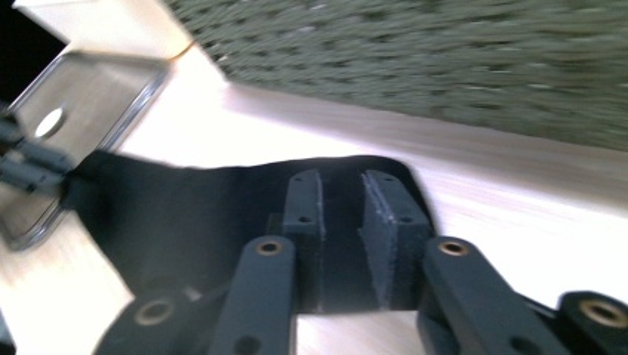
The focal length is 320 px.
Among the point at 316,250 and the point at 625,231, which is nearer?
the point at 316,250

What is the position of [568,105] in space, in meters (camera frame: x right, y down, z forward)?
(0.092, -0.025, 0.115)

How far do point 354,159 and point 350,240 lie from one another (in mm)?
48

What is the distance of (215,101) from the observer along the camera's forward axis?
0.821 ft

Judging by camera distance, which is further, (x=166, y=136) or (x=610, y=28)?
(x=166, y=136)

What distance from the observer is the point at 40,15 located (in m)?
0.384

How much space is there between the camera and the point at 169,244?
18.2 centimetres

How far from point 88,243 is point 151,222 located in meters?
0.072

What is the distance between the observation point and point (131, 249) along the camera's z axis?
196mm

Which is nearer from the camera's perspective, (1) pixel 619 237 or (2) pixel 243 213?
(1) pixel 619 237

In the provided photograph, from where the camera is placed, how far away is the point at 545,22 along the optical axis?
0.314 ft

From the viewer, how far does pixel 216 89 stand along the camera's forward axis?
0.844 feet

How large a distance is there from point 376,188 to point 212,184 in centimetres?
13.4

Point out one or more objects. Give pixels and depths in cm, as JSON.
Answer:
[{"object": "sock", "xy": [184, 215], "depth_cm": 19.0}]

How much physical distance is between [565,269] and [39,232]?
339mm

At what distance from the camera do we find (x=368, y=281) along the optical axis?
0.397ft

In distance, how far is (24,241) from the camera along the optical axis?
25.6cm

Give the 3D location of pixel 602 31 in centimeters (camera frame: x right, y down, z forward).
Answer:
(8.1, -4.1, 9.0)
